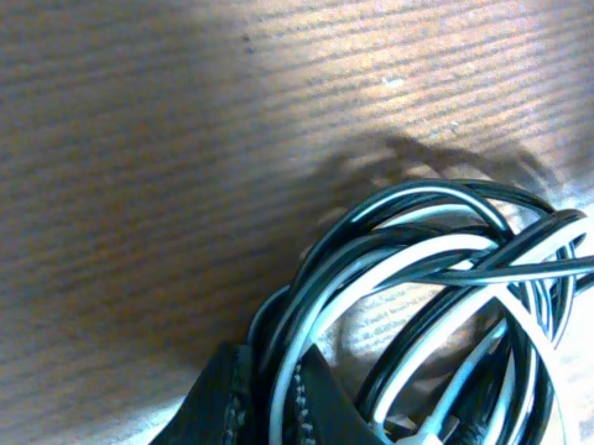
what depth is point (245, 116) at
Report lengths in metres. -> Close to 0.09 metres.
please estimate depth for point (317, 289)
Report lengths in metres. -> Around 0.09 metres.
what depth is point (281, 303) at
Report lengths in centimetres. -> I'd say 10 centimetres.
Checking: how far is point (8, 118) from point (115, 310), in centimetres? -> My estimate is 4 centimetres.
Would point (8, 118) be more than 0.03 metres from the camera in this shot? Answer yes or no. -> Yes
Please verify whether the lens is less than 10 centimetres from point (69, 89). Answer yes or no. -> Yes
